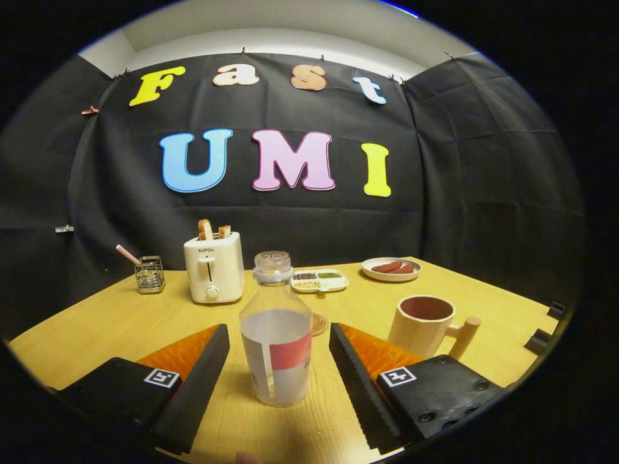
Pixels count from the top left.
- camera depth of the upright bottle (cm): 13.5
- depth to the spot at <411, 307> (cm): 26.5
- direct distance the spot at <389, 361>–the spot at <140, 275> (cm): 59.3
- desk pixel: <136, 322>
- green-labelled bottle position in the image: No green-labelled bottle in view
